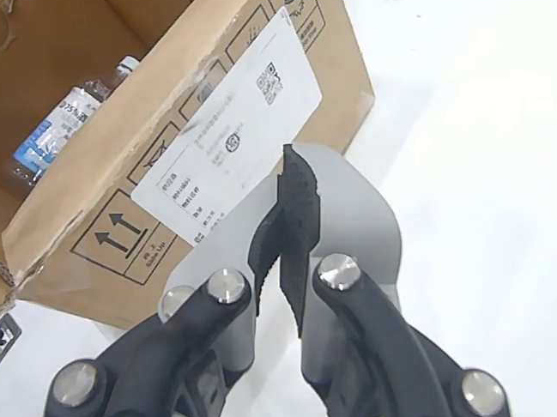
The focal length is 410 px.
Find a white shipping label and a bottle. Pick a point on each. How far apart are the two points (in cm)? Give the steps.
White shipping label: pixel (267, 97), depth ≈ 23.7 cm
Bottle: pixel (84, 99), depth ≈ 40.8 cm
Difference across the image ≈ 19.1 cm
Depth difference = 40.8 - 23.7 = 17.1 cm
Straight-line distance = √(difference across the image² + depth difference²) = √(19.1² + 17.1²) = 25.6 cm
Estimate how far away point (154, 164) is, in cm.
19.4
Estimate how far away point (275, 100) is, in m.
0.243
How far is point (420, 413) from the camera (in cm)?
6.3
